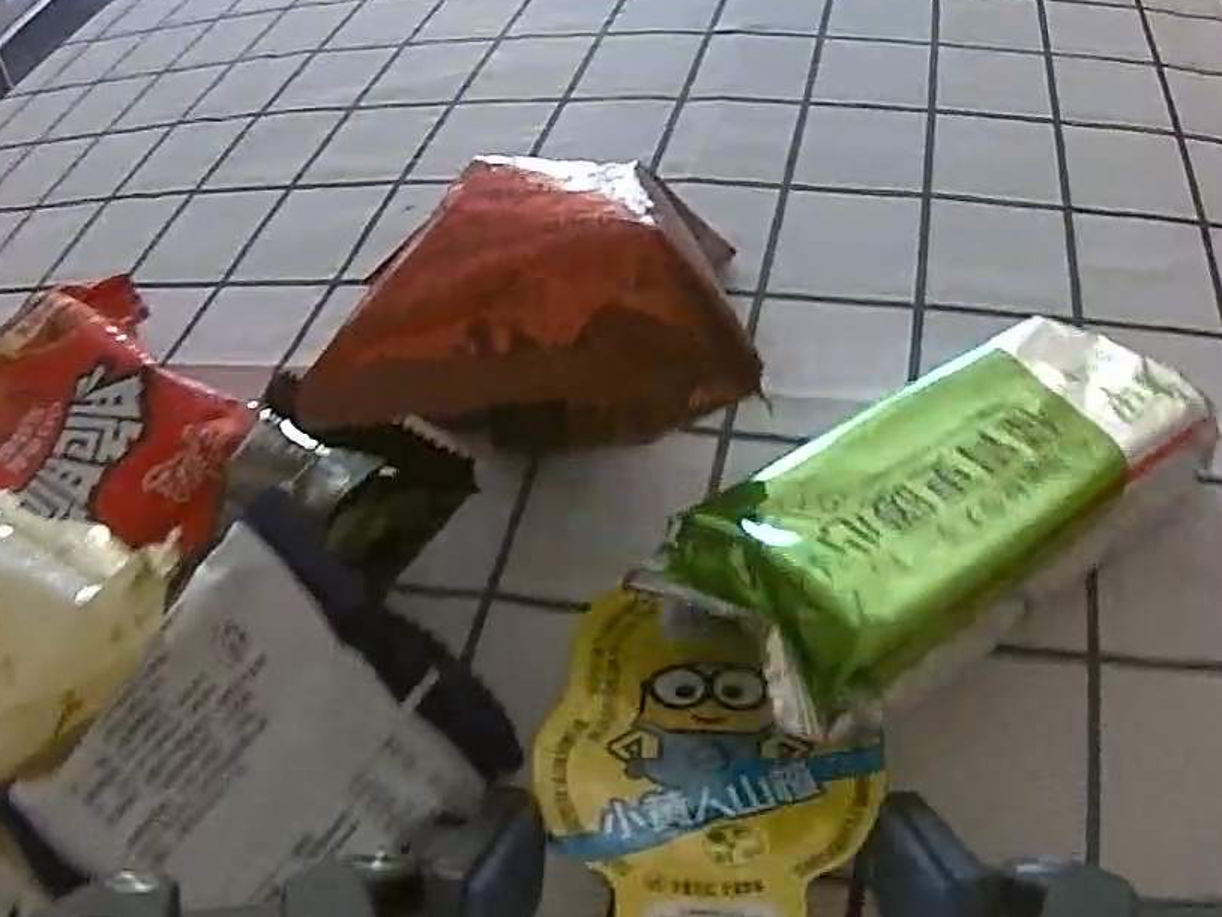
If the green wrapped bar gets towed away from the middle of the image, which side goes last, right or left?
Left

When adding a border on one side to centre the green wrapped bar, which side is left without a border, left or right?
Left

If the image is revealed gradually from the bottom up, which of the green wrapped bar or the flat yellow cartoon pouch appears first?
The flat yellow cartoon pouch

